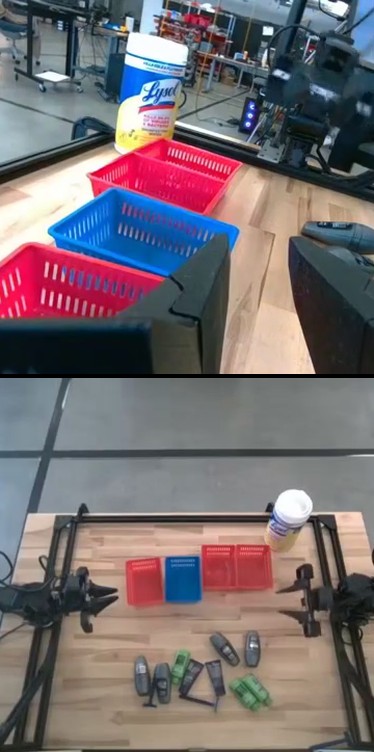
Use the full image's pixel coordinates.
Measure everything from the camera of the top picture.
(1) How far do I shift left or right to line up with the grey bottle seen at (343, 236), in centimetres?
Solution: Right: 16.0 cm
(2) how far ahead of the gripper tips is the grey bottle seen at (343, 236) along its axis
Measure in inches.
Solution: 14.0 in
